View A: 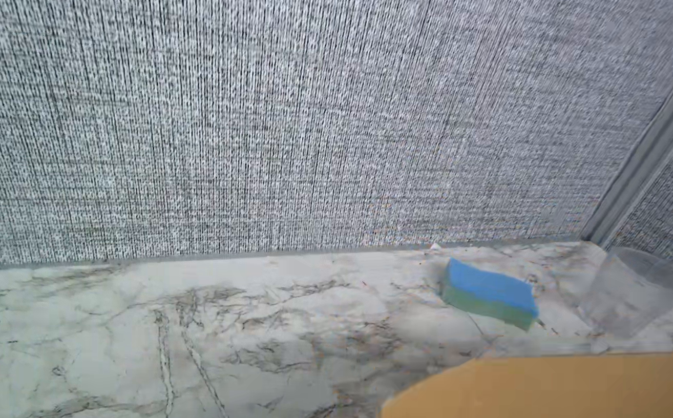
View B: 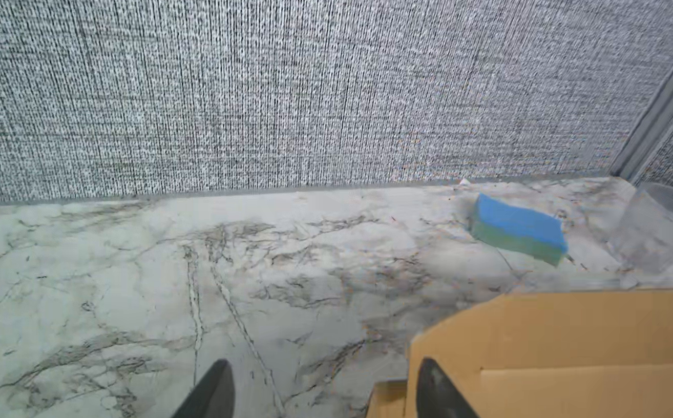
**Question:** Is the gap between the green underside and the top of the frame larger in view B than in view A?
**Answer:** No

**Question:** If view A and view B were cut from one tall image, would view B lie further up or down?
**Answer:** Down

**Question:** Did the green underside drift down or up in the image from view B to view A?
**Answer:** Down

